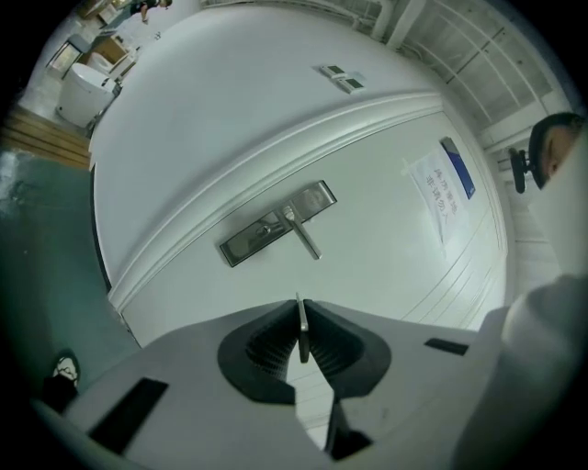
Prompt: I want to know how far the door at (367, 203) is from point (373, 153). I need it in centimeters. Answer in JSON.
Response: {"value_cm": 16.3}

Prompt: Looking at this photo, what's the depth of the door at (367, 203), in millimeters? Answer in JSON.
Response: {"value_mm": 352}

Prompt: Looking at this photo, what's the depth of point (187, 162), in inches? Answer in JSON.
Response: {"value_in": 13.4}

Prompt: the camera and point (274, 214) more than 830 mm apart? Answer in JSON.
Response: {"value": false}

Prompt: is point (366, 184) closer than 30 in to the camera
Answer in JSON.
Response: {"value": true}

